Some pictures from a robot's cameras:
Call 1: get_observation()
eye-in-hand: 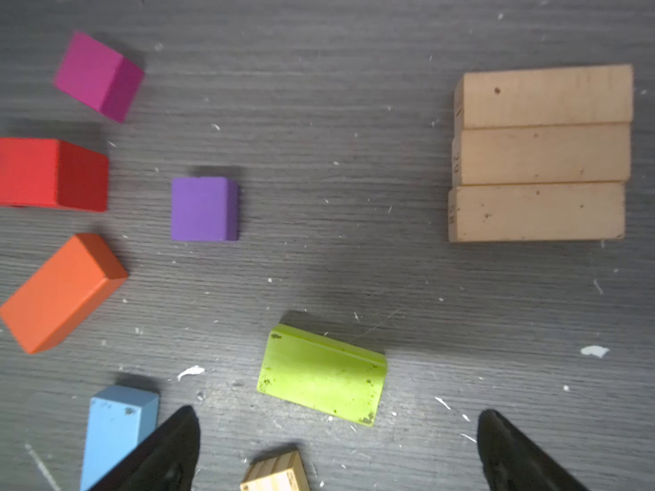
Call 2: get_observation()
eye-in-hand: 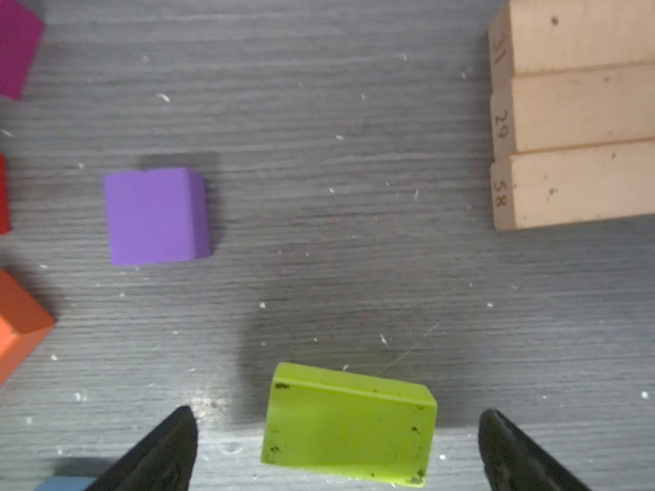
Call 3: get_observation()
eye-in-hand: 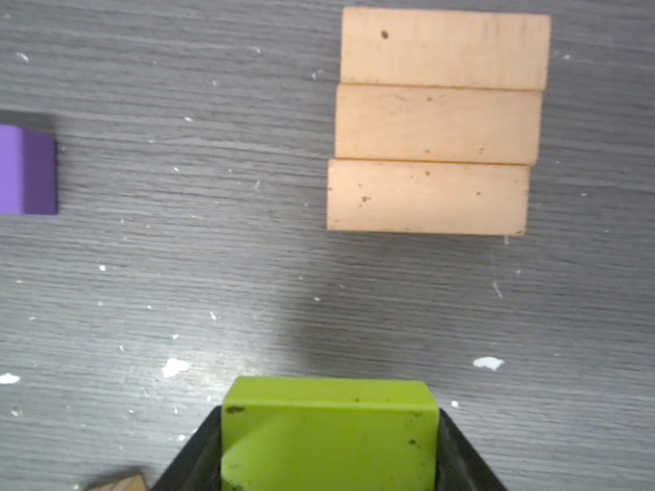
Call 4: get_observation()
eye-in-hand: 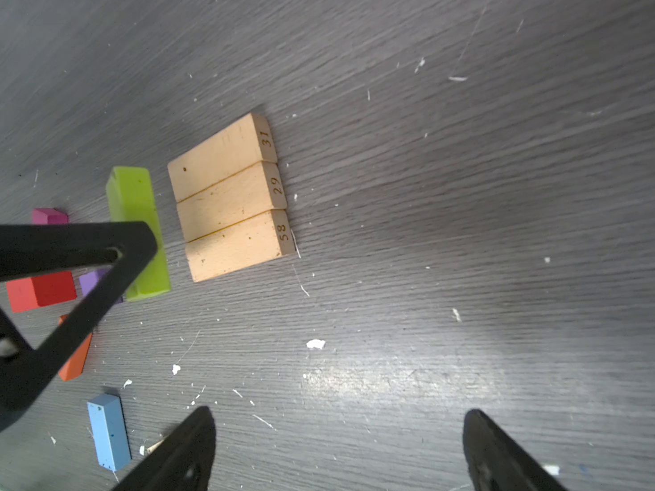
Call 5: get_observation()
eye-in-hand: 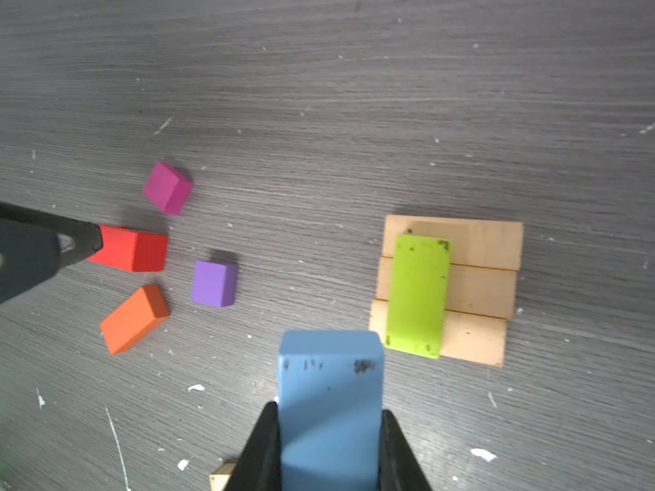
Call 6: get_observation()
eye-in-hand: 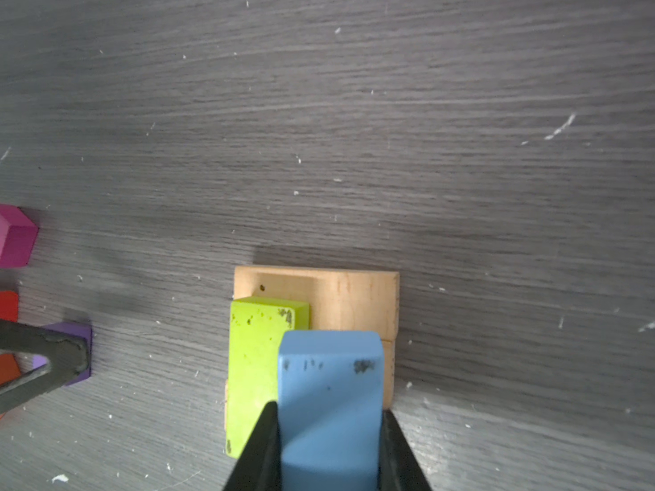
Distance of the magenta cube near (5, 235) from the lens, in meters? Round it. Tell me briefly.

Roughly 0.20 meters from the viewpoint.

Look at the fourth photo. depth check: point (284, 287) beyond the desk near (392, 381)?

Yes

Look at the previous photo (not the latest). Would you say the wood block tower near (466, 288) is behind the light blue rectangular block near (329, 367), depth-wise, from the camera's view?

Yes

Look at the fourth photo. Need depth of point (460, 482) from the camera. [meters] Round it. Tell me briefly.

Depth: 0.14 meters.

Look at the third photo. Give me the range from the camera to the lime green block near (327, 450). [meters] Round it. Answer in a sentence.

It's about 0.08 meters away.

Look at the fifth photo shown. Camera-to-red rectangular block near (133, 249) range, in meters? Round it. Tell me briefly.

About 0.24 meters.

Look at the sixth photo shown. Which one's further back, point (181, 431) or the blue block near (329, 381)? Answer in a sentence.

My answer is point (181, 431).

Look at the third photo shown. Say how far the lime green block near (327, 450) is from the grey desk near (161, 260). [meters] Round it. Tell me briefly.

Somewhere around 0.10 meters.

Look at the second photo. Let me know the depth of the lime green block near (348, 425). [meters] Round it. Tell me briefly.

0.10 meters from the camera.

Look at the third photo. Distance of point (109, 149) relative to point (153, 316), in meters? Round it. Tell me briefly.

Best guess: 0.07 meters.

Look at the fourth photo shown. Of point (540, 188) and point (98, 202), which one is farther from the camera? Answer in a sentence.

Point (98, 202) is the farther one.

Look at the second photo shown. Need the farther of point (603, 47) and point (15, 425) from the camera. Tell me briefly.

point (15, 425)

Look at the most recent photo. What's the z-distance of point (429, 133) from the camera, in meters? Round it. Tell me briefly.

Around 0.13 meters.

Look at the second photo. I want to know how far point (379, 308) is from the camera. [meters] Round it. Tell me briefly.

Maybe 0.12 meters.

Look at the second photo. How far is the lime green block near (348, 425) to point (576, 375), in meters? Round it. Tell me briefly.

Looks like 0.10 meters.

